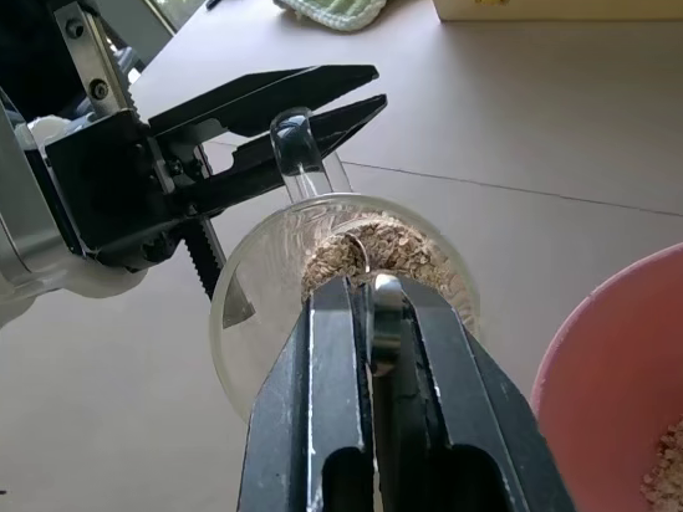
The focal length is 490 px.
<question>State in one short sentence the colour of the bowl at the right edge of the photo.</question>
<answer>The bowl is pink.</answer>
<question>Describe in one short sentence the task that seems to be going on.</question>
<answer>Two robot grippers seem to be scooping or stirring oats in a clear mug with a spoon.</answer>
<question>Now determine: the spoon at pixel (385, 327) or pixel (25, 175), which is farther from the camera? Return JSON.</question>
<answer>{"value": "pixel (25, 175)"}</answer>
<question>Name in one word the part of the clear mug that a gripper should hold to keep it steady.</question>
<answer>Handle</answer>
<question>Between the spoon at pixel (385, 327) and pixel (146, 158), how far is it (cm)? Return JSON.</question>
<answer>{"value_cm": 9.8}</answer>
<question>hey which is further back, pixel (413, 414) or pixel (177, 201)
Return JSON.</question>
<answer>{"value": "pixel (177, 201)"}</answer>
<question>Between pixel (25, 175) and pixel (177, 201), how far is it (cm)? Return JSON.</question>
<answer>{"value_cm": 4.3}</answer>
